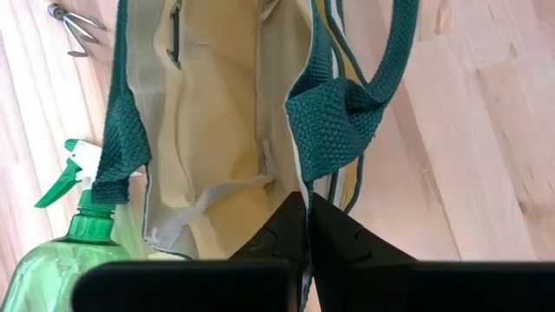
**Question:** How much farther forward along the approach axis is the green spray bottle at x=56, y=263 than the fingertips, in inches?
**Answer:** 3.5 inches

**Question:** Relative to the gripper, is the green spray bottle at x=56, y=263 on the left? Yes or no?
**Answer:** Yes

